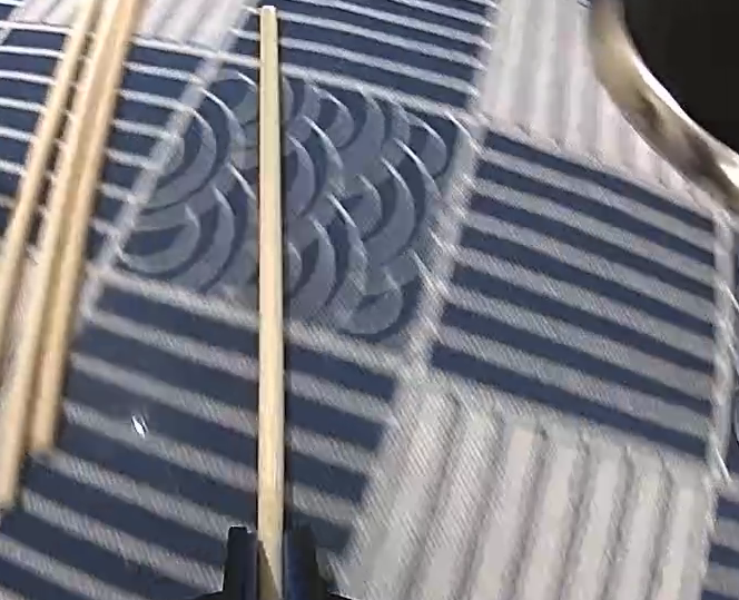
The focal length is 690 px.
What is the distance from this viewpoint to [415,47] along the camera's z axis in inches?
7.52

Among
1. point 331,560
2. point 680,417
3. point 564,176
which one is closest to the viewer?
point 331,560

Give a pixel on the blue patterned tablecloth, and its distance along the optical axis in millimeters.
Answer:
(569,352), 151 millimeters

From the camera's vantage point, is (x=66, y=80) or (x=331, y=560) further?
(x=66, y=80)

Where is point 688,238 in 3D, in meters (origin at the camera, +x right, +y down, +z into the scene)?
(0.086, -0.018, 0.170)

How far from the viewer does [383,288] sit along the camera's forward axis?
0.503 feet

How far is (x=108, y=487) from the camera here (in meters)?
0.127

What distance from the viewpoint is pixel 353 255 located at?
0.157 metres

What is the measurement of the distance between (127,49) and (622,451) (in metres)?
0.169

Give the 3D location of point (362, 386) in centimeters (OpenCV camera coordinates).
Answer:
(-0.1, 1.8, 14.2)

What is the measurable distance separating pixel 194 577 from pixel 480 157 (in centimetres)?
12.1

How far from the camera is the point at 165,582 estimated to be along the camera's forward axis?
0.120m

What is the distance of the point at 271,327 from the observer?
14.6 centimetres

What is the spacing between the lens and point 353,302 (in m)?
0.151

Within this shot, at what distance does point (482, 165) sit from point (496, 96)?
27 mm

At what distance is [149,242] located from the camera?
15.4 cm

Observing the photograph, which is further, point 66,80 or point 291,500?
point 66,80
